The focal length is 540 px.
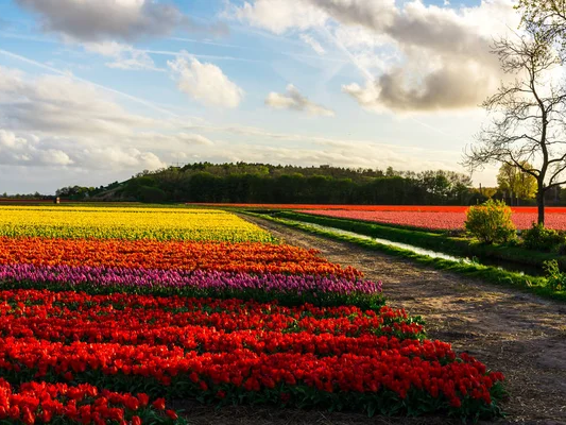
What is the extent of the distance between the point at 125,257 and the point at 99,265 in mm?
2181

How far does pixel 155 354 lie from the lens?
692 cm

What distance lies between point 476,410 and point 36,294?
8.83 m

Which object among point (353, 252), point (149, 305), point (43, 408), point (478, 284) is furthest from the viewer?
point (353, 252)

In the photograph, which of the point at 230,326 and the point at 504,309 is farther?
the point at 504,309

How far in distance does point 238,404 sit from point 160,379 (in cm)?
94

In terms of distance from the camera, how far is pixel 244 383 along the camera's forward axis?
6154 millimetres

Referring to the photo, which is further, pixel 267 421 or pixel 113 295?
pixel 113 295

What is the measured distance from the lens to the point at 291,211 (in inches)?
2689

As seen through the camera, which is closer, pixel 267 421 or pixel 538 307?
pixel 267 421

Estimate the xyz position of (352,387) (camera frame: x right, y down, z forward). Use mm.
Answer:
(782, 1980, 6145)

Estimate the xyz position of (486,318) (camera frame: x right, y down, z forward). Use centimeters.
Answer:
(422, 219, 1121)

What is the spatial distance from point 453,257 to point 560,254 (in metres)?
4.72

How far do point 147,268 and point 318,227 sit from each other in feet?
95.3

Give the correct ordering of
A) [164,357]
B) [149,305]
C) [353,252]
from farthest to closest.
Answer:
[353,252]
[149,305]
[164,357]

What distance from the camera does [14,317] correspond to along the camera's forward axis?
30.5 ft

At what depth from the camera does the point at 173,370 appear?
20.9 ft

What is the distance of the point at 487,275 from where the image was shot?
55.4ft

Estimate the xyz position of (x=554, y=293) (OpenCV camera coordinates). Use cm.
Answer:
(692, 207, 1377)

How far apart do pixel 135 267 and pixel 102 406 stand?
980 cm

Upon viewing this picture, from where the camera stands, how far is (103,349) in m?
6.89

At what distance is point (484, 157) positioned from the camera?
2982cm

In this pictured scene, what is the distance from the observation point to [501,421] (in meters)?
6.02
